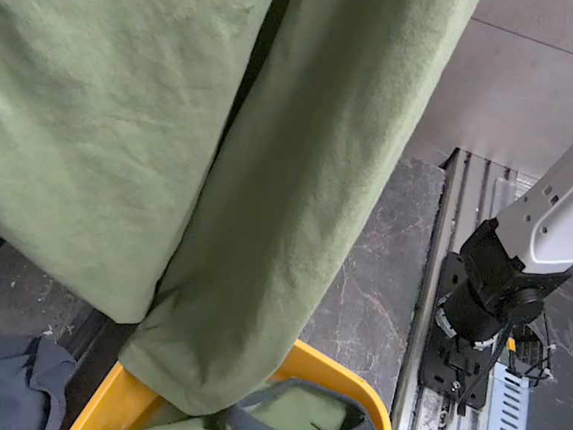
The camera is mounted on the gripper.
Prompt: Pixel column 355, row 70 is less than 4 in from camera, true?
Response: no

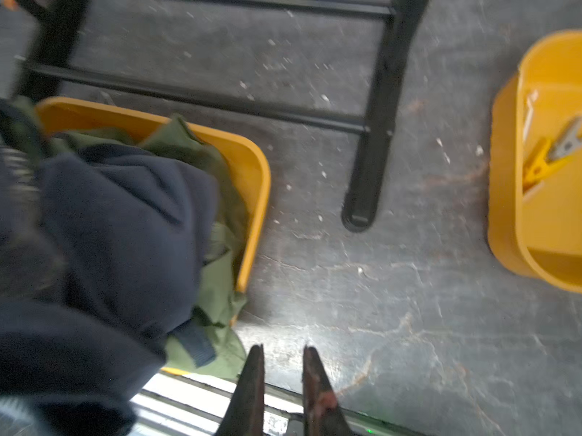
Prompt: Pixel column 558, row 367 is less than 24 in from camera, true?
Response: yes

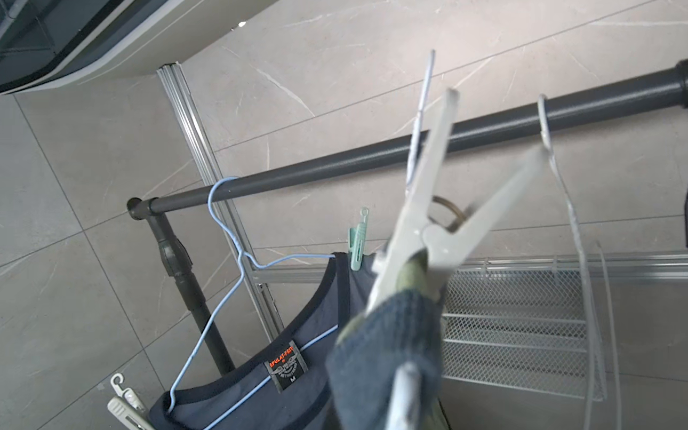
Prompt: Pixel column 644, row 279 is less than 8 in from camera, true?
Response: no

